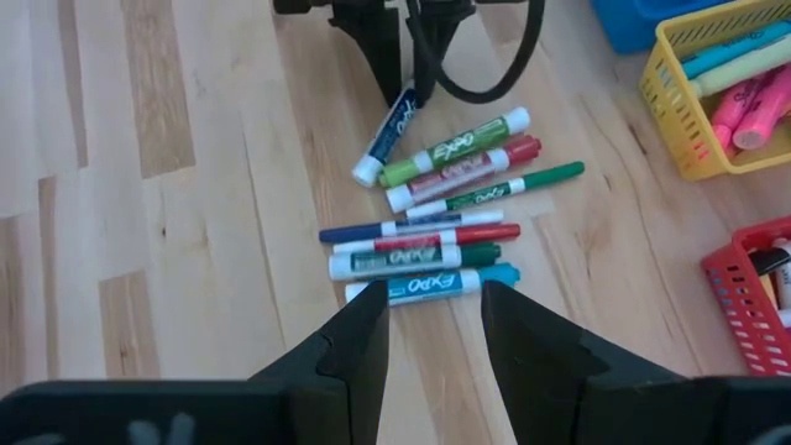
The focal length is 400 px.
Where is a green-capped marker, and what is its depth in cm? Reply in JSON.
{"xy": [537, 179], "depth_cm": 29.6}
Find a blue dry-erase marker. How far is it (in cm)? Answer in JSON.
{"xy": [449, 283], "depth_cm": 27.9}
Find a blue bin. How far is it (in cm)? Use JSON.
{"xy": [624, 30], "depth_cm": 30.6}
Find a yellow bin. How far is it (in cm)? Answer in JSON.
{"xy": [705, 29], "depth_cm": 27.9}
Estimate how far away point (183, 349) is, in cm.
29.2
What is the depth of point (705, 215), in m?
0.29
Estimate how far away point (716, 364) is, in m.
0.27
